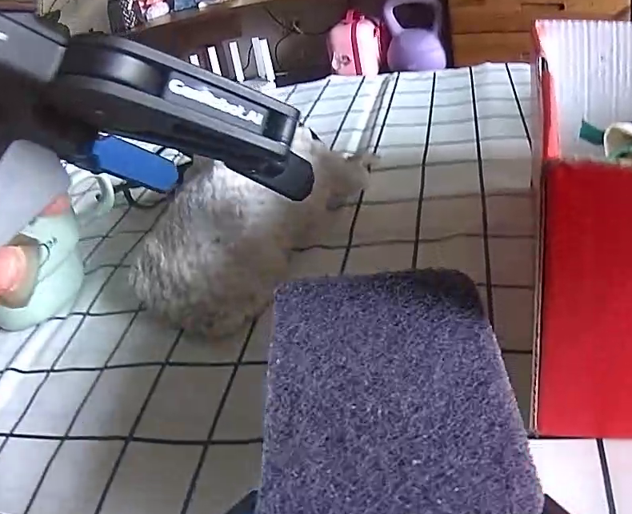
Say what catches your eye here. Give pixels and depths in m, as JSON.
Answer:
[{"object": "sponge", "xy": [396, 405], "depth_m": 0.118}]

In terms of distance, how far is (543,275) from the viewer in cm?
16.1

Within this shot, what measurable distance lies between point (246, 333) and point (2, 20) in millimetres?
187

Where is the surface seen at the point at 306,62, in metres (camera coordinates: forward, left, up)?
(1.975, 0.046, 0.669)

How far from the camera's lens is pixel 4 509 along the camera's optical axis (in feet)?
0.720

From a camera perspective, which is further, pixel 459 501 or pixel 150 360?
pixel 150 360

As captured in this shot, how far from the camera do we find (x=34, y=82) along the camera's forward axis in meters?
0.158

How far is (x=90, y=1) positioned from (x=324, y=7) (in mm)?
885

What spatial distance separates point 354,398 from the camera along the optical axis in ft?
0.398

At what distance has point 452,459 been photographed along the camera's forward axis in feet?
0.348

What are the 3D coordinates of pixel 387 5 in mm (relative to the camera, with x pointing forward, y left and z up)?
(1598, -179, 727)

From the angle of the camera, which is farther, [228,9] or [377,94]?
[228,9]

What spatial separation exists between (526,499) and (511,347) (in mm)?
148

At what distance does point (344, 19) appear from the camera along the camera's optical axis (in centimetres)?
166.9

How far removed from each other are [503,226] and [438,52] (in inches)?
55.73

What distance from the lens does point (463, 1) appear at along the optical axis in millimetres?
1483

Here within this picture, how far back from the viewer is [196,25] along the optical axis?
5.958 feet

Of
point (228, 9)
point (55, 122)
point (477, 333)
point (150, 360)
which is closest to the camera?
point (477, 333)
